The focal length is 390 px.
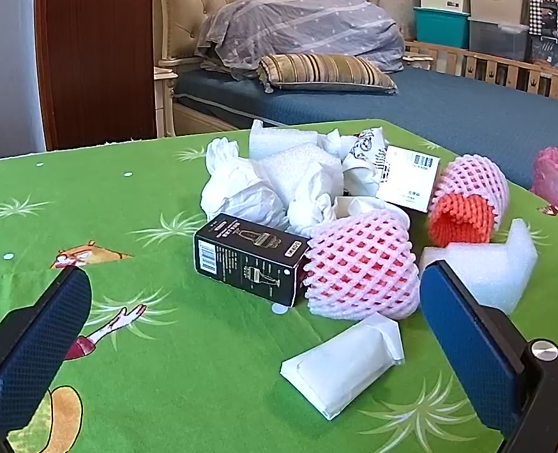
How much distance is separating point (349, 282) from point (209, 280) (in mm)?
121

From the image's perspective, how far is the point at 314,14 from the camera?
1875mm

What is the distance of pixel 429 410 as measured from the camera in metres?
0.21

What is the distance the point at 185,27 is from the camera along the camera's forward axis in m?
1.90

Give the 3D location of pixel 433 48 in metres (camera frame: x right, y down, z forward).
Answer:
(1.496, -1.617, 3.238)

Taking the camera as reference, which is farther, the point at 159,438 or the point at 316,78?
the point at 316,78

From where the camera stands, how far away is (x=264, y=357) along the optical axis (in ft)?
0.82

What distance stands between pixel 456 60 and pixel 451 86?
1.63 m

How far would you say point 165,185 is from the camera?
1.498 ft

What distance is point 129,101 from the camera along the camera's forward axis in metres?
0.84

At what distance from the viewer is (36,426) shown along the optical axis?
0.18 meters

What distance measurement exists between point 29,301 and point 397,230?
0.936ft

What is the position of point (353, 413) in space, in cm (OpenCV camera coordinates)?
(4.5, 11.3, 21.4)

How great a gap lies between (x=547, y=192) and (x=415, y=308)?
37.5cm

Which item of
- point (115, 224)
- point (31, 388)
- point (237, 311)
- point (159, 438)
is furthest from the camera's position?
point (115, 224)

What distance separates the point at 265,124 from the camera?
5.061 feet

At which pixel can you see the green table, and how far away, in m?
[191, 408], 0.212 m

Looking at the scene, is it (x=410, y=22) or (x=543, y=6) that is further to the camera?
(x=410, y=22)
